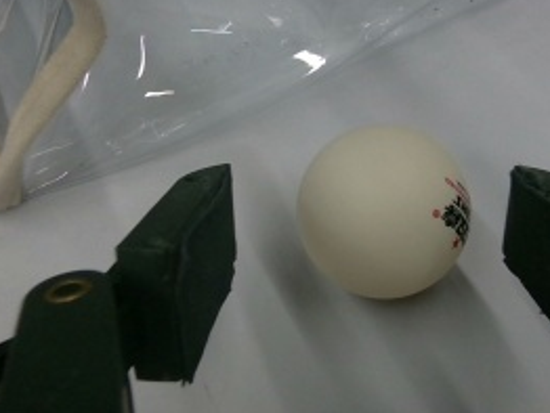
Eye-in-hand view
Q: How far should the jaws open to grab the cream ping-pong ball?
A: approximately 3.6 cm
